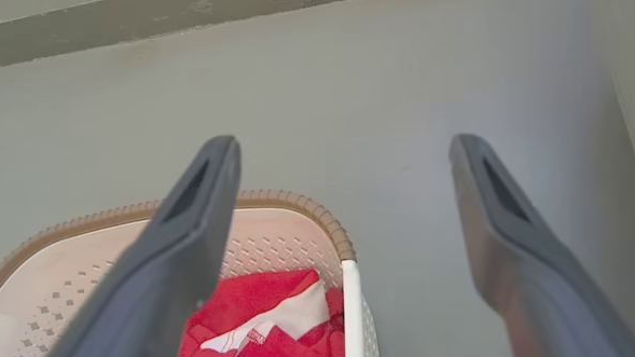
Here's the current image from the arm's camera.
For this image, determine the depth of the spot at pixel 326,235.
0.344m
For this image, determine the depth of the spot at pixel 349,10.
0.614m
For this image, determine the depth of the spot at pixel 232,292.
0.414m
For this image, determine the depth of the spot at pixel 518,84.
0.487m
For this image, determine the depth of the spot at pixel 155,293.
0.074m
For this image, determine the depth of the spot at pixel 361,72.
0.560m
